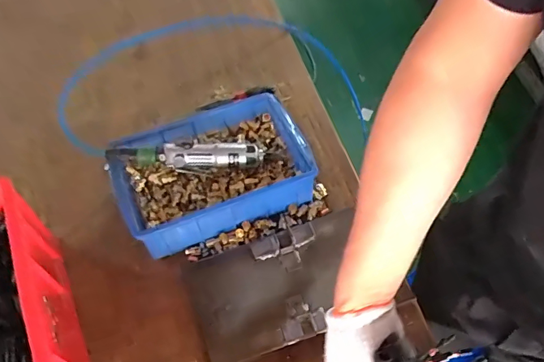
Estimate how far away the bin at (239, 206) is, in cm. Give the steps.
Opposite edges: (118, 208), (303, 136)
Real span ≈ 32.6 cm
Span in the image = sqrt((303 - 118)^2 + (208 - 136)^2) = 199 px
Focal length ≈ 440 px
Depth = focal length * real span / span in the image = 440 * 32.6 / 199 = 72.1 cm
